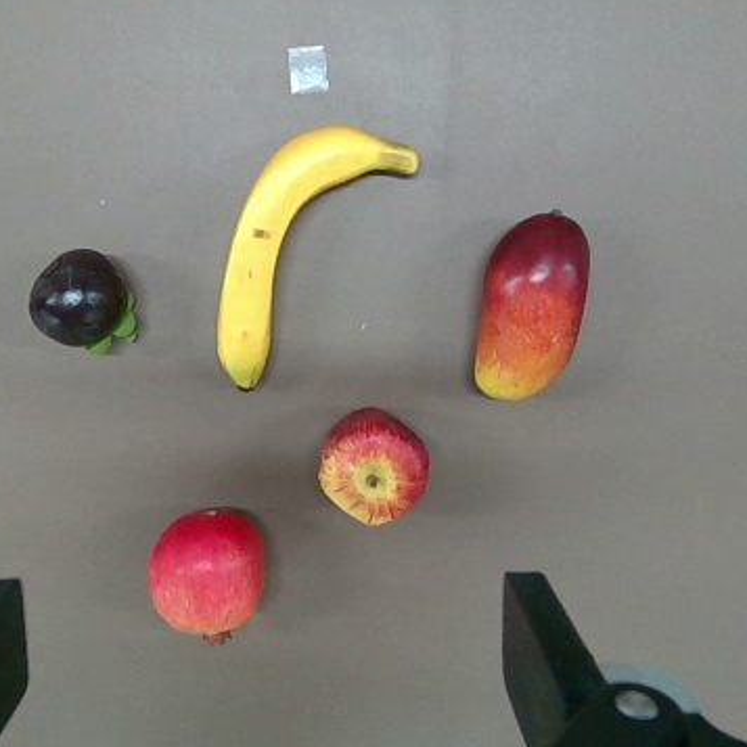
Q: If you counted objects on each side of the photo's vertical midline, which side's count, left or right, would include the pomegranate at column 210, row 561?
A: Left
Q: Tracing a straight line with your finger from the apple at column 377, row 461 toward the pomegranate, do you move right or left?
A: Left
Q: If the photo were rotated 90 degrees clockwise, which would be further left: the banana or the pomegranate?
A: The pomegranate
